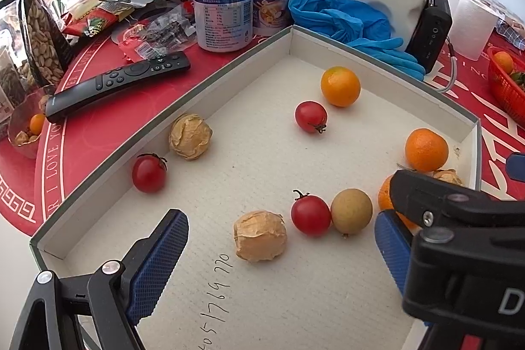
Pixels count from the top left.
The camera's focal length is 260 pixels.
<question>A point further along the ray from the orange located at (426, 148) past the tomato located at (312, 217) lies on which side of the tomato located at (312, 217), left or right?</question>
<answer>left</answer>
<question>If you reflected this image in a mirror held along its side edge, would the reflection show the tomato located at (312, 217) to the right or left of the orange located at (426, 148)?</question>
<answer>right</answer>
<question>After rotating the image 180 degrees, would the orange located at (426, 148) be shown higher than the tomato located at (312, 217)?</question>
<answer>no</answer>
